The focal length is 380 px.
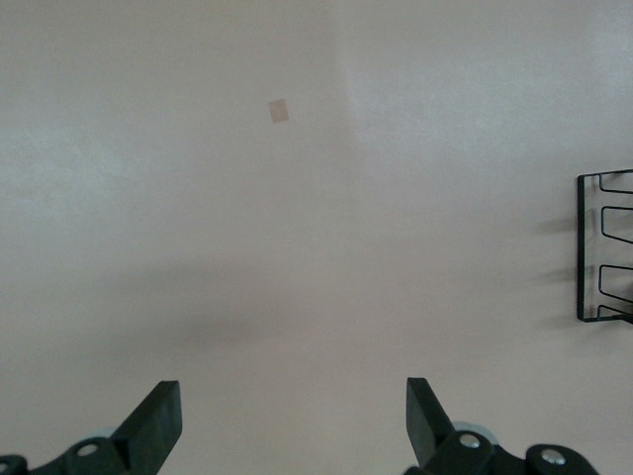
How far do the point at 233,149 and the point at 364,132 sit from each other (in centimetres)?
19.0

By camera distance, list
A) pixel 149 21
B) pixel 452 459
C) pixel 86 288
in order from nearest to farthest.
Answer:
pixel 452 459, pixel 149 21, pixel 86 288

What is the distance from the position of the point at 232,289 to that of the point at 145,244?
0.14 m

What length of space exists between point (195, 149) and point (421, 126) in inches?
12.91

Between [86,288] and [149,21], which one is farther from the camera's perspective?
[86,288]

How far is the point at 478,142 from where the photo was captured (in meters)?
0.55

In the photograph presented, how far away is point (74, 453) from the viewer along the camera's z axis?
102 mm

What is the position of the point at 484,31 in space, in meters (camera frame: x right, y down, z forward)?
(0.230, -0.295, 0.532)

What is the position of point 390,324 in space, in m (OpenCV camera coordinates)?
(0.109, 0.127, 0.592)

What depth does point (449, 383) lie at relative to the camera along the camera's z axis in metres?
0.61

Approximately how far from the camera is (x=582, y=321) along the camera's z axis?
592mm

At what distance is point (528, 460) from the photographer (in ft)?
0.32

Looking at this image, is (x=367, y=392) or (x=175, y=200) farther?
(x=367, y=392)

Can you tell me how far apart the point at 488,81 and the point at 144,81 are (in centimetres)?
48.6

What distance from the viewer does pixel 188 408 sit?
61.0cm

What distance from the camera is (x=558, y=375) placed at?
0.61m

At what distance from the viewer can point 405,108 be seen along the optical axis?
54.6 centimetres

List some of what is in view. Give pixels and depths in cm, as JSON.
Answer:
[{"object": "table mat", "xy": [279, 112], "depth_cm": 54.5}, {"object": "holder", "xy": [603, 248], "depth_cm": 57.7}]
